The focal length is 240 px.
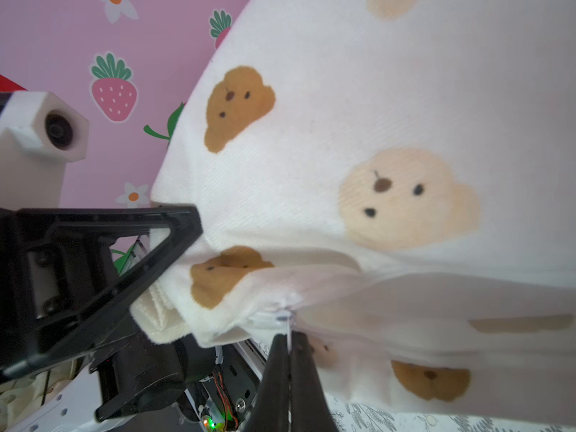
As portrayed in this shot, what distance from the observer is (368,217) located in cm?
8.6

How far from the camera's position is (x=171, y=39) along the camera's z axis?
16.80 inches

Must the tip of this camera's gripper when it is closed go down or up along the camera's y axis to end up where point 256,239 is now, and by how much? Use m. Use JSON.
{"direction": "up", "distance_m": 0.040}

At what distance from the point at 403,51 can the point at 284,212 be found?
0.227 feet

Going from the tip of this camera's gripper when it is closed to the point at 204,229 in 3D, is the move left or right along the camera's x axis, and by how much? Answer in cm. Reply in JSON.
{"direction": "left", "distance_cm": 4.4}

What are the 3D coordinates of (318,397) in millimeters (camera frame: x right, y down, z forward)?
(8, 45, 64)

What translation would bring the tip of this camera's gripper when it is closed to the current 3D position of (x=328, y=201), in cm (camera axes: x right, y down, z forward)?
(1.4, -5.5, -0.2)

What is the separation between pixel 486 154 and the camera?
0.07 metres

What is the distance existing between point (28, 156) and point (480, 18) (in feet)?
0.62

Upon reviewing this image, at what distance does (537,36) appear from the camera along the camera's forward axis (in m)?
0.07

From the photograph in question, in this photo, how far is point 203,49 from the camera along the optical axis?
47.1 cm

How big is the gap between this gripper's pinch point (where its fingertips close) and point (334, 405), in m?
0.25

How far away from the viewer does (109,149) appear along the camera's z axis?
429 millimetres

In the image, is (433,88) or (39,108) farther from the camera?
(39,108)

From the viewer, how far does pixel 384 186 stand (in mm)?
83

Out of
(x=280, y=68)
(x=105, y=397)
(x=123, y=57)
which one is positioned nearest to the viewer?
(x=280, y=68)

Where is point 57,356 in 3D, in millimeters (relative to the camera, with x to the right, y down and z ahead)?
(-96, 55, 102)

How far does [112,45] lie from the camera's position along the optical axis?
1.231 feet

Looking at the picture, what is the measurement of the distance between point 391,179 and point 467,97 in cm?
3.2

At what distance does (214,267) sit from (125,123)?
1.436 feet

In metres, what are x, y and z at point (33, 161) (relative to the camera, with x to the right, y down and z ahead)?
(-0.124, -0.025, 0.119)

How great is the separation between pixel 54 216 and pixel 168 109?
425 millimetres

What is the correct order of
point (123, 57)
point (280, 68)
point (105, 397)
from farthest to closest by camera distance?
1. point (123, 57)
2. point (105, 397)
3. point (280, 68)

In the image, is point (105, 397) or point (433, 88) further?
point (105, 397)

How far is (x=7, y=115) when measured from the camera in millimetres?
107

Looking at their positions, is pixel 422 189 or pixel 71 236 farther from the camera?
pixel 71 236

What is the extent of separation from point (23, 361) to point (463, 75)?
187 millimetres
